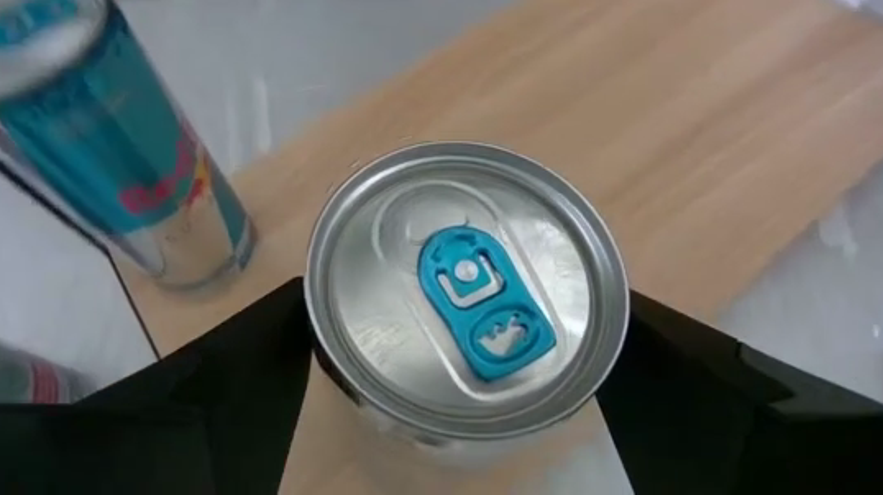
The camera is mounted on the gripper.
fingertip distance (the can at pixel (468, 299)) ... 23 millimeters
